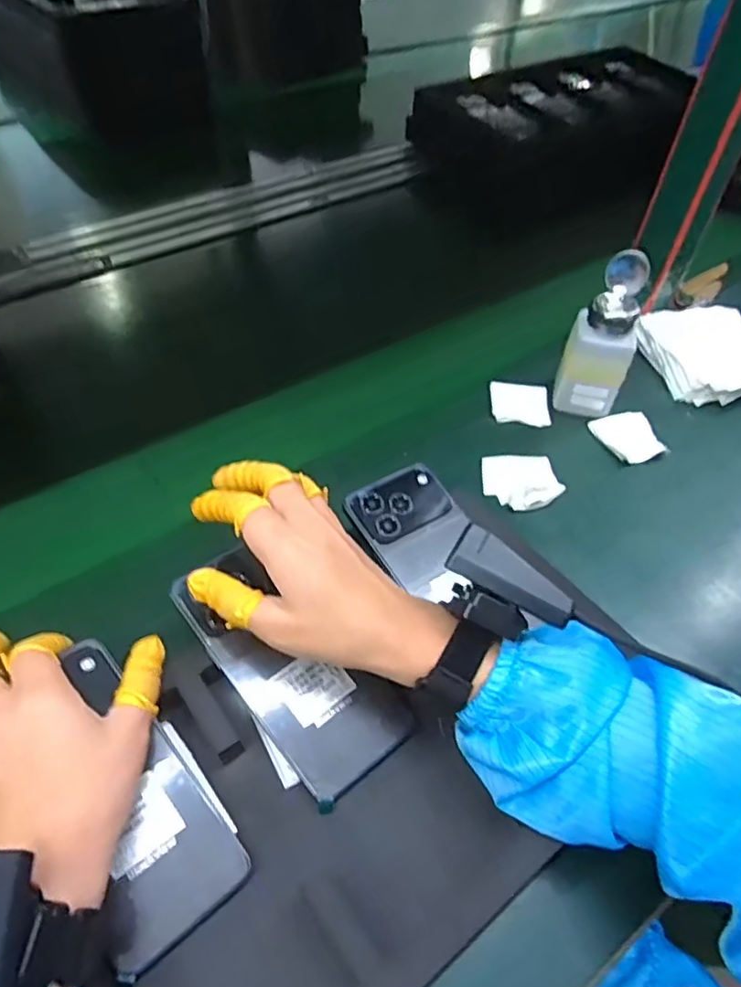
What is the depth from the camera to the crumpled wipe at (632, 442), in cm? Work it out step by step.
Opposite edges: (611, 414), (645, 463)
Real size parallel to the image plane ≈ 5.5 cm
Apparent size = sqrt((645 - 611)^2 + (463 - 414)^2) = 60 px
Focal length ≈ 610 px
Depth = focal length * real size / apparent size = 610 * 5.5 / 60 = 55.9 cm
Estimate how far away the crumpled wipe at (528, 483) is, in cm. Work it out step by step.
Opposite edges: (482, 486), (564, 486)
Real size parallel to the image plane ≈ 7.0 cm
Apparent size = 564 - 482 = 82 px
Depth = focal length * real size / apparent size = 610 * 7.0 / 82 = 52.1 cm
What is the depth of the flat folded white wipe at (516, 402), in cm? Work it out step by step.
Opposite edges: (489, 402), (549, 408)
Real size parallel to the image plane ≈ 5.7 cm
Apparent size = sqrt((549 - 489)^2 + (408 - 402)^2) = 60 px
Depth = focal length * real size / apparent size = 610 * 5.7 / 60 = 58.0 cm
